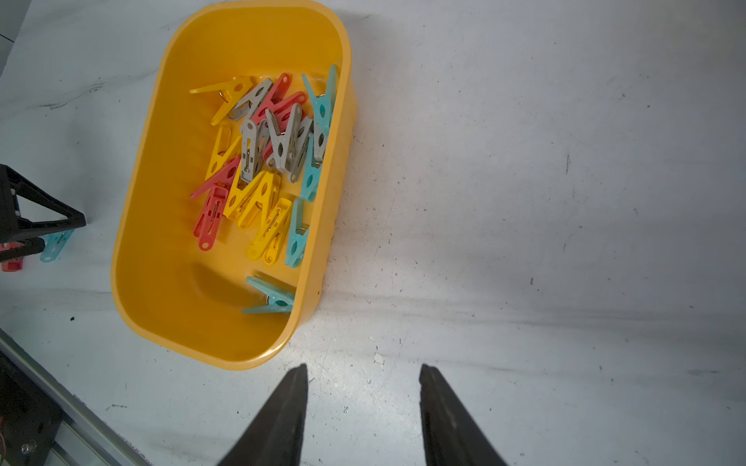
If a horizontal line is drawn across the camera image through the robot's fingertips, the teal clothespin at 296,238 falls above it.
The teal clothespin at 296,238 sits 5.9 in from the gripper's fingertips.
